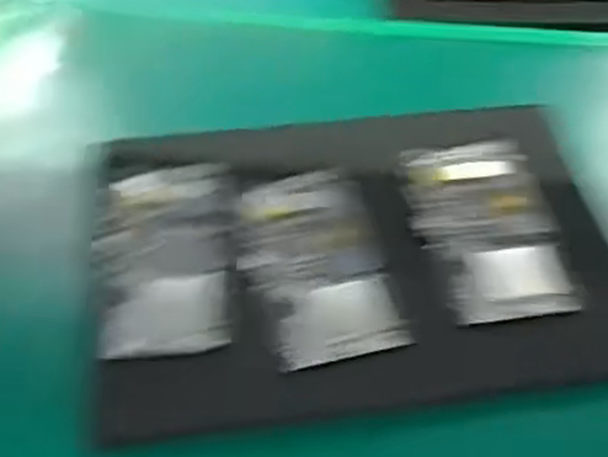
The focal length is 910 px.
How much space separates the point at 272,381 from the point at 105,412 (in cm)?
10.0

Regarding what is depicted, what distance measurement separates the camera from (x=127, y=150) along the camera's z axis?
25.84 inches

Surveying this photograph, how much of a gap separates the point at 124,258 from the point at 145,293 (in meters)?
0.030

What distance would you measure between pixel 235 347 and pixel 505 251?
0.185m

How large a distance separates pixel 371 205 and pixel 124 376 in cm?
19.6

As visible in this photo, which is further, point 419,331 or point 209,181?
point 209,181

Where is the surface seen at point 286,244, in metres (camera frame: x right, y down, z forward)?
(-0.012, 0.010, 0.591)

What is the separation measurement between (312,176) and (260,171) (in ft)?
0.122

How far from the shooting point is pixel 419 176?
626 mm

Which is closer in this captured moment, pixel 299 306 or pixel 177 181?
pixel 299 306

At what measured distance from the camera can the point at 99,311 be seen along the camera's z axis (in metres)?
0.562

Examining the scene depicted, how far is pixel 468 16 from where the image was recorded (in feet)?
2.709

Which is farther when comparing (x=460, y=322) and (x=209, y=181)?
(x=209, y=181)

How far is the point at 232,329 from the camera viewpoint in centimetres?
54.8

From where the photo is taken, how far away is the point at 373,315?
1.811ft

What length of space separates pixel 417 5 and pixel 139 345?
451 mm

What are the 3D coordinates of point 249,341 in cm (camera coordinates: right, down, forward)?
(-3.3, 6.8, 54.4)

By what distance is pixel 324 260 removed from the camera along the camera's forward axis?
22.79 inches

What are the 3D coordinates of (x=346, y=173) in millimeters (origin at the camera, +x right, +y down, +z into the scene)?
(29, -38, 628)

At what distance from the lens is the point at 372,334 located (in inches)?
21.51

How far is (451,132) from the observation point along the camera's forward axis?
666 mm
